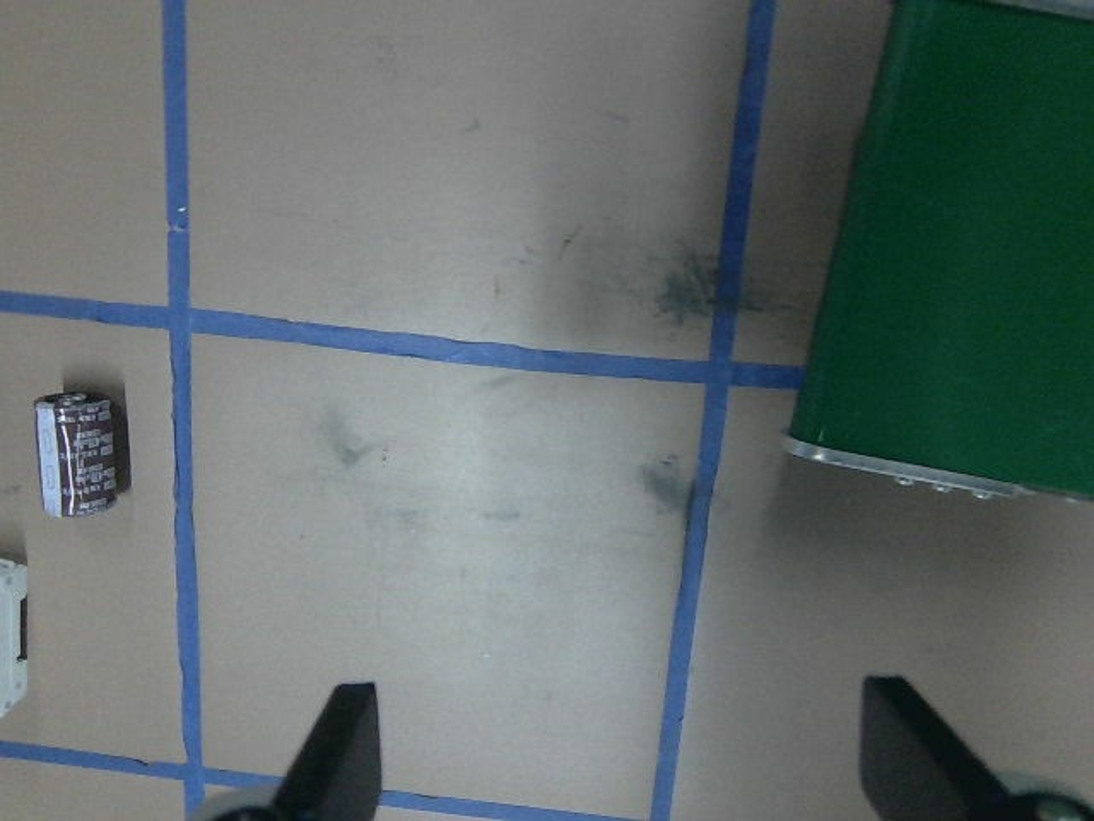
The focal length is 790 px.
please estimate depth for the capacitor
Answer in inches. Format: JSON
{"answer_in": 14}
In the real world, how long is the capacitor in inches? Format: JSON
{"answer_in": 2}
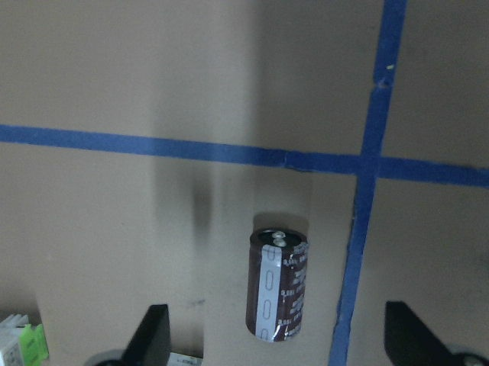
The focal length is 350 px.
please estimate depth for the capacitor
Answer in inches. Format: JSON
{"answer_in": 7}
